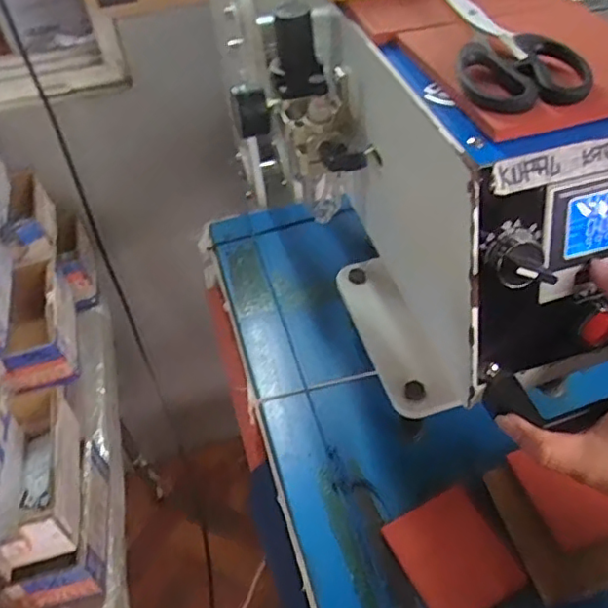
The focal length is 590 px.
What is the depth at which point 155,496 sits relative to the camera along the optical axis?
5.083 ft

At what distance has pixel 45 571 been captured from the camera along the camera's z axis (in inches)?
24.00

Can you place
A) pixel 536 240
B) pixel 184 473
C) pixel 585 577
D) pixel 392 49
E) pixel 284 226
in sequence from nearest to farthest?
pixel 536 240 < pixel 392 49 < pixel 585 577 < pixel 284 226 < pixel 184 473

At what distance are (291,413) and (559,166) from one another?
36.2 cm

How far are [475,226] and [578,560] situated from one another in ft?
1.032

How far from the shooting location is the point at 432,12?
38.7 centimetres

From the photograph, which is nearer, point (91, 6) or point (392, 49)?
point (392, 49)

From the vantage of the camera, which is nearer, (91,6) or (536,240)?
(536,240)

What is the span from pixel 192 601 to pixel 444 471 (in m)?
1.142

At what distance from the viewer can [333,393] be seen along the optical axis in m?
0.588

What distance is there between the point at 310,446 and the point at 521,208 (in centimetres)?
32.6

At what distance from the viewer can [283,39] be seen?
1.450ft

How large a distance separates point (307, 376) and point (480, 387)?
27.4 centimetres

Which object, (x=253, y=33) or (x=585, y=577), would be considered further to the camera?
(x=253, y=33)

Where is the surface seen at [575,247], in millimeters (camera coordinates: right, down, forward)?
(152, -32, 319)

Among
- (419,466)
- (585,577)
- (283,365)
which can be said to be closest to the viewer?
(585,577)

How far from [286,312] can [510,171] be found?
1.318 ft

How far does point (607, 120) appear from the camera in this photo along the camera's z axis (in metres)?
0.300

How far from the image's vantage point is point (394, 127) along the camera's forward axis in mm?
396

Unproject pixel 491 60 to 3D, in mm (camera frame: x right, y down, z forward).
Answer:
(104, -135, 320)

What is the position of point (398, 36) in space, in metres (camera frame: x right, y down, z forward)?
(0.060, -0.171, 0.374)

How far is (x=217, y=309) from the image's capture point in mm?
736

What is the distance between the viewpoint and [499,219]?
0.996 ft
